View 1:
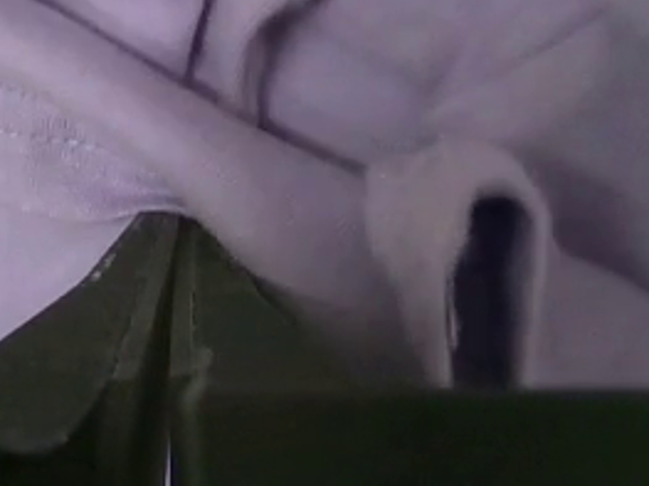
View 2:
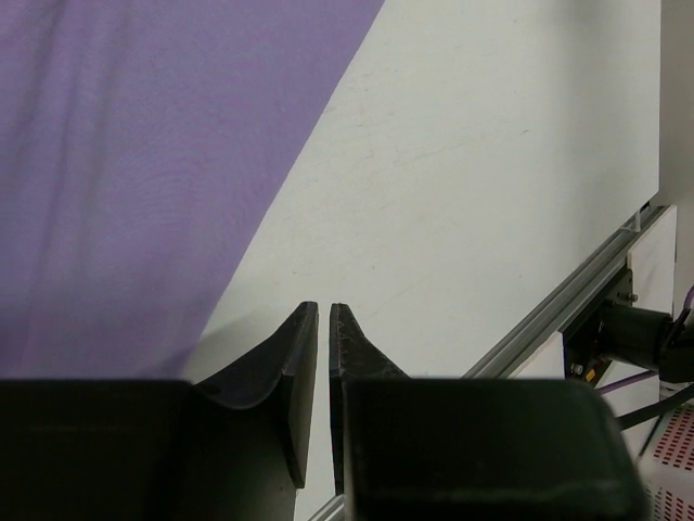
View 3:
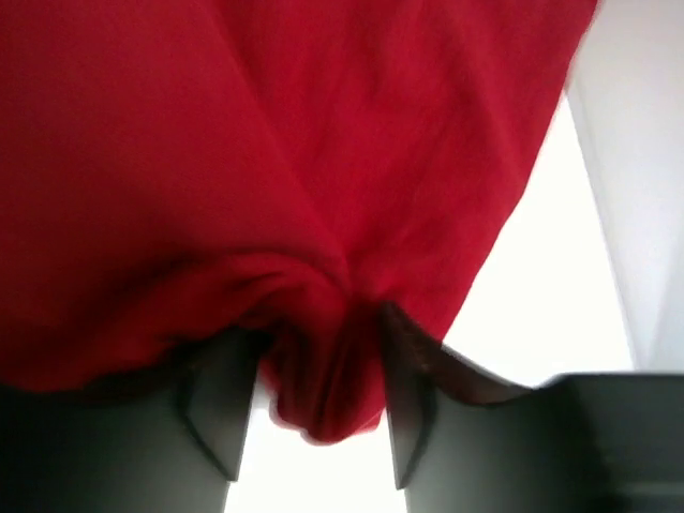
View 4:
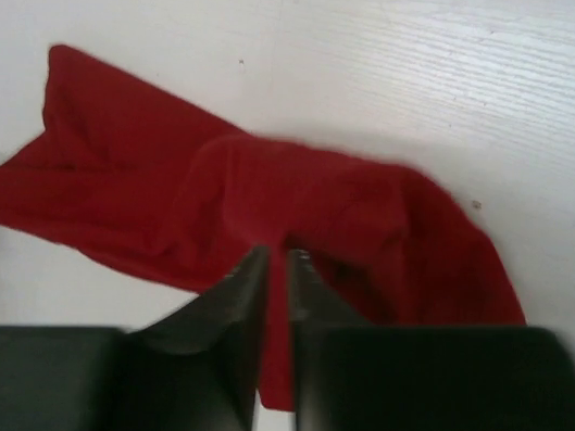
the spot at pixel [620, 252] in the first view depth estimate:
0.143 meters
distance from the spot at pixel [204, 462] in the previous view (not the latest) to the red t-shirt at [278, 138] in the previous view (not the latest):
0.088 meters
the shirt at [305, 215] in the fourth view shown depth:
0.297 meters
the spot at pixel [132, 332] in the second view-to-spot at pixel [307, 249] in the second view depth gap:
0.049 meters
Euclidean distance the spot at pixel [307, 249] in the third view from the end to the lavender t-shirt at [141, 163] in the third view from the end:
0.086 meters
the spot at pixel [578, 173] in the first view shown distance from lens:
0.140 meters
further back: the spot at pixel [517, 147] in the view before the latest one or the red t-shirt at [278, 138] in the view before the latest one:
the spot at pixel [517, 147] in the view before the latest one
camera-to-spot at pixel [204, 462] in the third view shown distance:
0.082 meters
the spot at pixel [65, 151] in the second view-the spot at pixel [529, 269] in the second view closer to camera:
the spot at pixel [65, 151] in the second view
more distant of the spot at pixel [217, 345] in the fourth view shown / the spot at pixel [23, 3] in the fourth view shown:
the spot at pixel [23, 3] in the fourth view shown
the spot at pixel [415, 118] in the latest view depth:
0.290 meters
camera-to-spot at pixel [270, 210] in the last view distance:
0.310 meters
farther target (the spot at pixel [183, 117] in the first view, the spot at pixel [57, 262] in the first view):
the spot at pixel [57, 262] in the first view
